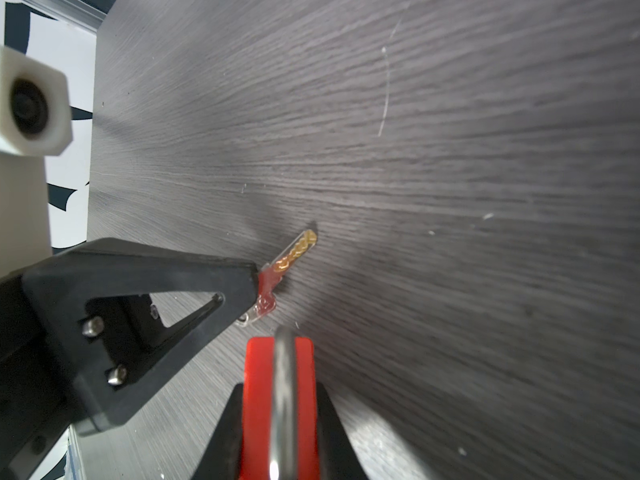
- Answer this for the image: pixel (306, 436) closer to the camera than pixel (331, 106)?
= Yes.
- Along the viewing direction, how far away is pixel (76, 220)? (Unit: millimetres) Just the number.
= 471
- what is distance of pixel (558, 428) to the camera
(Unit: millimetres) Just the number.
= 72
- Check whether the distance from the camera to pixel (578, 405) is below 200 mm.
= Yes.
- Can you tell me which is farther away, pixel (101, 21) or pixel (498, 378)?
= pixel (101, 21)
